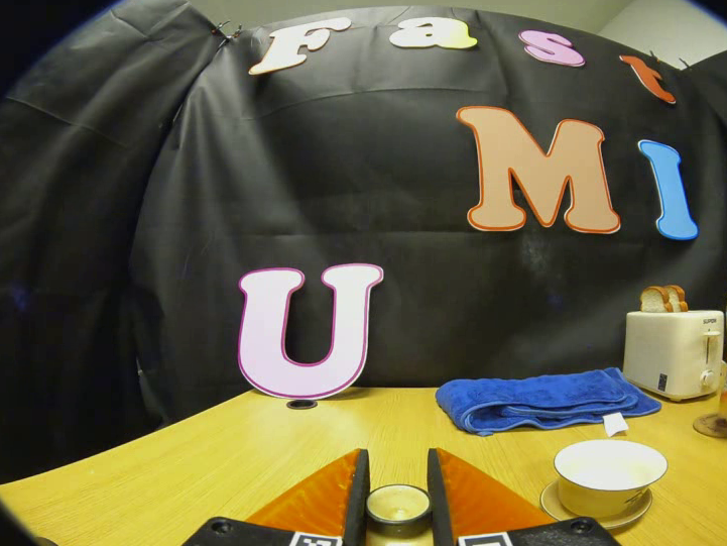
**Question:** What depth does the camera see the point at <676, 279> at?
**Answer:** 0.463 m

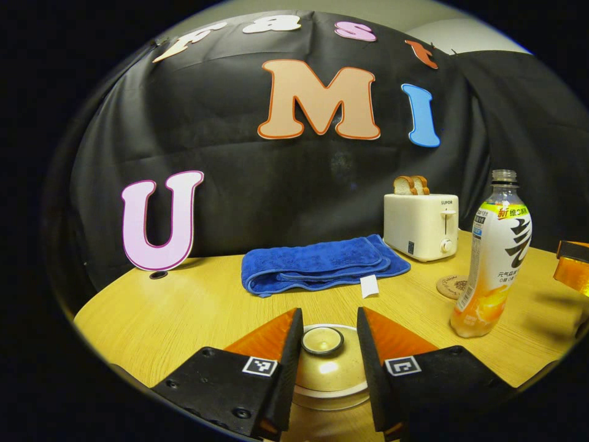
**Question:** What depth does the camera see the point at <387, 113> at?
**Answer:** 0.466 m

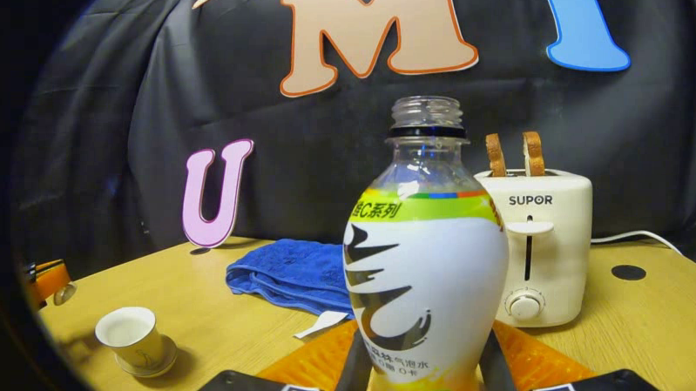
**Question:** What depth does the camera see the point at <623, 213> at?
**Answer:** 0.286 m

